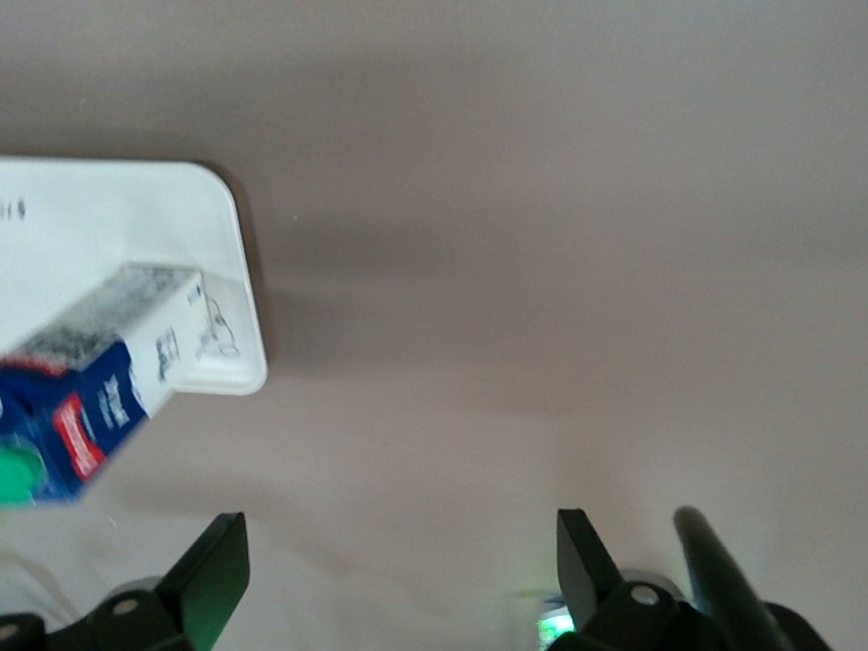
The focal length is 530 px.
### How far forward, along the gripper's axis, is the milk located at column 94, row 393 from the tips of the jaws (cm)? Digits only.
17.6

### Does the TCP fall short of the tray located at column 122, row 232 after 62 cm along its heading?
No.

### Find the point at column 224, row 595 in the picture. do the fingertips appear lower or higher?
Higher.

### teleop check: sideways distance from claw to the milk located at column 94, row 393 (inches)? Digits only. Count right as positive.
-8.3

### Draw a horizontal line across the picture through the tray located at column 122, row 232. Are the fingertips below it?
Yes.

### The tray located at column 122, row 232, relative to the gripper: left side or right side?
left

